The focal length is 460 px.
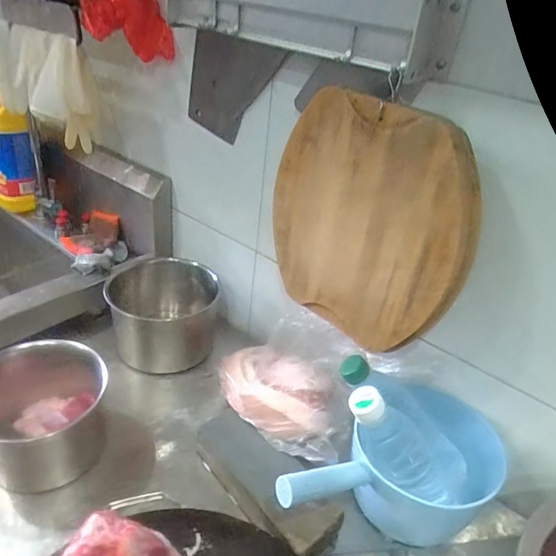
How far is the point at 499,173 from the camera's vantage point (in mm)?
472

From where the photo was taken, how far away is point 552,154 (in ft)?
1.471

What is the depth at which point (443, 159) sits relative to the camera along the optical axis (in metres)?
0.407

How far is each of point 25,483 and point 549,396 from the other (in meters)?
0.613

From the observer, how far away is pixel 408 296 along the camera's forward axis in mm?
479

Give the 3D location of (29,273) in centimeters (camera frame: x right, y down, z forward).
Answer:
(-66.4, -1.1, 122.7)

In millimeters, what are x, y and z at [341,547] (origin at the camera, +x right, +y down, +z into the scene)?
(74, 313, 534)

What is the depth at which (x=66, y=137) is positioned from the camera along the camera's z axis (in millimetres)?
773

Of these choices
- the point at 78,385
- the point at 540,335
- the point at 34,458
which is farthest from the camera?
the point at 78,385

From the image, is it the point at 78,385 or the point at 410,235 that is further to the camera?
the point at 78,385

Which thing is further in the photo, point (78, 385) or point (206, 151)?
point (206, 151)

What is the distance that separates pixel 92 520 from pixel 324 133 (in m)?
0.434

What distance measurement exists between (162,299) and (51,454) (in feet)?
1.047

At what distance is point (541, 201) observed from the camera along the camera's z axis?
0.470 m

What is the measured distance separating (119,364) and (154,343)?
0.068 metres

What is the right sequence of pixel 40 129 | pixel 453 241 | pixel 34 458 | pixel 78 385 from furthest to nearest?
pixel 40 129 → pixel 78 385 → pixel 34 458 → pixel 453 241

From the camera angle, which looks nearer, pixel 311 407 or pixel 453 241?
pixel 453 241

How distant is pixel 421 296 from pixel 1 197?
2.932 ft

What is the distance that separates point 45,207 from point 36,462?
0.569 meters

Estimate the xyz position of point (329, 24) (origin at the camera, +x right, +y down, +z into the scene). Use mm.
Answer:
(49, -239, 433)

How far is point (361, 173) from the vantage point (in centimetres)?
48.0

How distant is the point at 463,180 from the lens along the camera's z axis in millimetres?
414

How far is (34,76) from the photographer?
2.568ft
